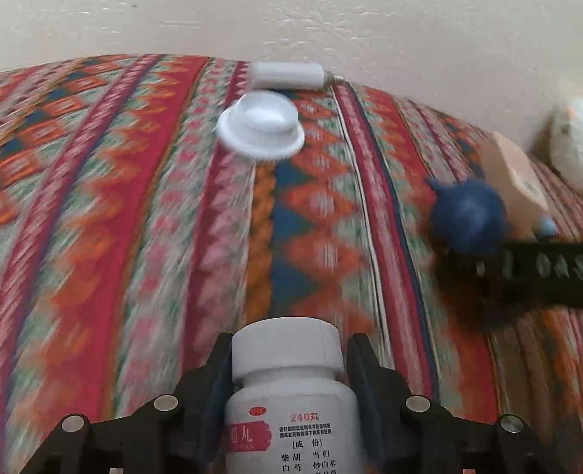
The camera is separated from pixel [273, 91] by 290 millimeters.
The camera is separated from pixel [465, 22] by 306 millimeters.
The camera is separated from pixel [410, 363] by 150 millimeters.
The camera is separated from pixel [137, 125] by 216 millimeters.
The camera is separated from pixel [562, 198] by 365 millimeters.
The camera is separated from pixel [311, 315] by 155 millimeters.
